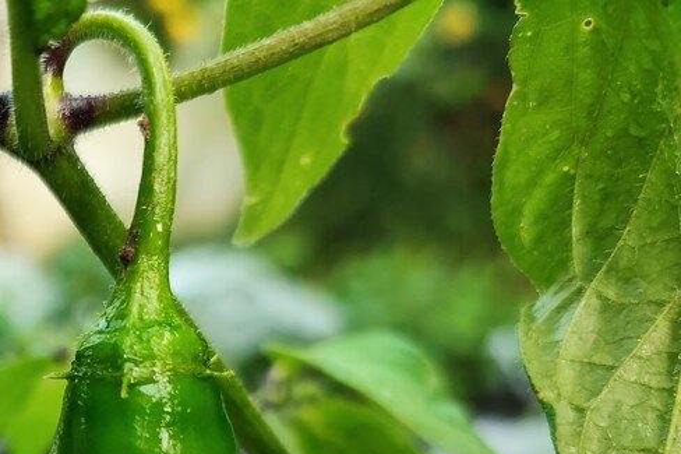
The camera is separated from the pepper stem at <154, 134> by 0.15 m.
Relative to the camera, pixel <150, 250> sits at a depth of 0.15 m.
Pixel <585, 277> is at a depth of 0.16 m.
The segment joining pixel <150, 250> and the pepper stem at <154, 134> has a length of 0.01 m.
